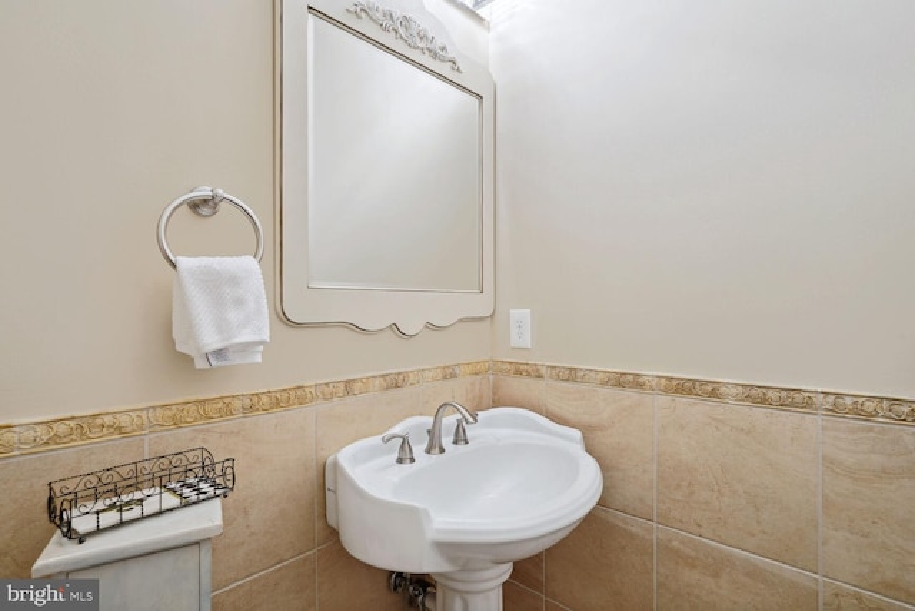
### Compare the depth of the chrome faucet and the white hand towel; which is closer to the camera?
the white hand towel

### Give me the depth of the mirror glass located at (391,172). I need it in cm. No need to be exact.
around 121 cm

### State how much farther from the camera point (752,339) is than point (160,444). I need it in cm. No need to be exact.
around 17 cm

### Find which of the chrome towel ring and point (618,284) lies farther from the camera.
point (618,284)

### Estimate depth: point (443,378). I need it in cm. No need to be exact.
around 130 cm

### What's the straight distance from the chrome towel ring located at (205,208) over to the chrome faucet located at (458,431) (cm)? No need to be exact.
around 69 cm

